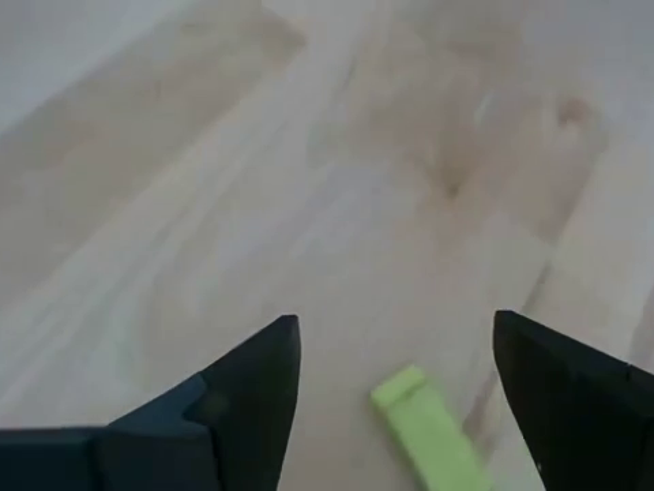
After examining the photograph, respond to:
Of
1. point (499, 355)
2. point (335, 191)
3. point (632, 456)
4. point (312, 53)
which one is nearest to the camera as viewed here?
point (632, 456)

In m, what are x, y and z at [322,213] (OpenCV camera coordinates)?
(-0.002, -0.012, 0.163)

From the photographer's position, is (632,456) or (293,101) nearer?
(632,456)

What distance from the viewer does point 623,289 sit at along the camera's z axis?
175mm

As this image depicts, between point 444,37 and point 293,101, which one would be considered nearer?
point 293,101

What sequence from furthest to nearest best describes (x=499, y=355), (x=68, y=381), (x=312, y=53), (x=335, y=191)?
(x=312, y=53), (x=335, y=191), (x=68, y=381), (x=499, y=355)

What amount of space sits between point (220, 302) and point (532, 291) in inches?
4.59

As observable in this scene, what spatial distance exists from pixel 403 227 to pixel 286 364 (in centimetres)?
9.0

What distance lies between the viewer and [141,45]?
17.3 cm

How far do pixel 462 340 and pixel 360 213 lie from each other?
0.059 meters

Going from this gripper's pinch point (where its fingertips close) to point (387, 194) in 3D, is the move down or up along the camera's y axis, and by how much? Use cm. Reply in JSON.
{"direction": "up", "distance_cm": 4.0}

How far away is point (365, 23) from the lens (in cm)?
19.9

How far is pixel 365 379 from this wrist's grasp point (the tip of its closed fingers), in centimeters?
4.4

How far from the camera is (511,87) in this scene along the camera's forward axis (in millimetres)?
203

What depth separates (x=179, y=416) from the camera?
0.061 m

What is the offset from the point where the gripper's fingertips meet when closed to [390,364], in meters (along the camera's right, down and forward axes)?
(0.005, 0.020, 0.039)

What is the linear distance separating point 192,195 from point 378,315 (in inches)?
3.02

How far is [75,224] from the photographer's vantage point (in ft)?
0.477

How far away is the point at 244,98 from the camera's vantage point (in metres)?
0.174

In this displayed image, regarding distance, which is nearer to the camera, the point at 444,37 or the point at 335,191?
the point at 335,191

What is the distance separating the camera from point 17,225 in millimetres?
142

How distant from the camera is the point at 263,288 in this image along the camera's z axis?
149 mm

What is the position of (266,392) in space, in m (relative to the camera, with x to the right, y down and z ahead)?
(-0.011, 0.026, 0.079)

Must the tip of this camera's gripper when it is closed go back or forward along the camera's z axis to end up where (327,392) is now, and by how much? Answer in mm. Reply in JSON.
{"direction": "forward", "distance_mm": 33}

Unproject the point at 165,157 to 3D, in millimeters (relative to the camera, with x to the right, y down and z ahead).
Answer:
(-57, -31, 159)

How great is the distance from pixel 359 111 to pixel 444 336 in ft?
0.315

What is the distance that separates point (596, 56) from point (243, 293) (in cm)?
21.8
